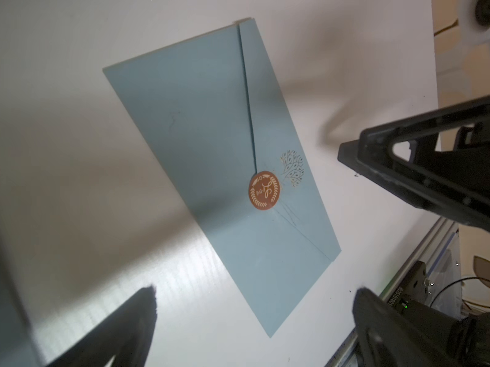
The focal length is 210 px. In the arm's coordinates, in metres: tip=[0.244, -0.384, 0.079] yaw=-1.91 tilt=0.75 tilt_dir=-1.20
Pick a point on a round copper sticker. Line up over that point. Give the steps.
Round copper sticker: at (265, 187)
Going straight down, the gripper lands at: (206, 259)
Gap right in the image ≈ 0.049 m
Gap up in the image ≈ 0.046 m
Image right, in the arm's axes = (cos(yaw), sin(yaw)) = (cos(-1.91), sin(-1.91)) = (-0.333, -0.943)
Image up, in the arm's axes = (-sin(yaw), cos(yaw)) = (0.943, -0.333)
Move = gap right × image right + gap up × image up = 0.049 × (-0.333, -0.943) + 0.046 × (0.943, -0.333) = (0.027, -0.062) m
Target = tip + move = (0.244, -0.384) + (0.027, -0.062) = (0.271, -0.446) m
Distance to move = √(0.027² + (-0.062)²) = 0.068 m
Lined up before the move (within 0.02 m)? 0.068 ≥ 0.02, so no
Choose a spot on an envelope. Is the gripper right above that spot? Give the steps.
Envelope: at (199, 94)
Going straight down, the gripper lands at: (206, 259)
Gap right in the image ≈ -0.006 m
Gap up in the image ≈ 0.104 m
Image right, in the arm's axes = (cos(yaw), sin(yaw)) = (cos(-1.91), sin(-1.91)) = (-0.333, -0.943)
Image up, in the arm's axes = (-sin(yaw), cos(yaw)) = (0.943, -0.333)
Move = gap right × image right + gap up × image up = -0.006 × (-0.333, -0.943) + 0.104 × (0.943, -0.333) = (0.100, -0.029) m
Target = tip + move = (0.244, -0.384) + (0.100, -0.029) = (0.344, -0.413) m
Distance to move = √(0.100² + (-0.029)²) = 0.104 m
Lined up (within 0.02 m)? 0.104 ≥ 0.02, so no
